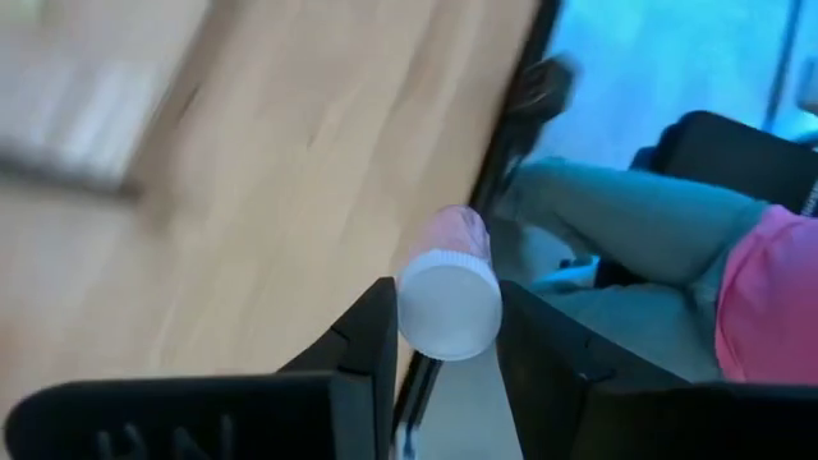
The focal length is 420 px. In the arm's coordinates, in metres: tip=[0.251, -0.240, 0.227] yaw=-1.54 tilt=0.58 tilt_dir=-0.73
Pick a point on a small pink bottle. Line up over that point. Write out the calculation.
Small pink bottle: at (450, 256)
Spot straight below the gripper: (450, 305)
Gap right in the picture ≈ -0.008 m
Gap up in the picture ≈ 0.013 m
Picture right, in the arm's axes = (cos(yaw), sin(yaw)) = (cos(-1.54), sin(-1.54)) = (0.031, -1.000)
Picture up, in the arm's axes = (-sin(yaw), cos(yaw)) = (1.000, 0.031)
Move = gap right × picture right + gap up × picture up = -0.008 × (0.031, -1.000) + 0.013 × (1.000, 0.031) = (0.013, 0.008) m
Target = tip + move = (0.251, -0.240) + (0.013, 0.008) = (0.264, -0.232) m
Length of the move = √(0.013² + 0.008²) = 0.015 m
Lined up to begin with (within 0.02 m)? 0.015 < 0.02, so yes
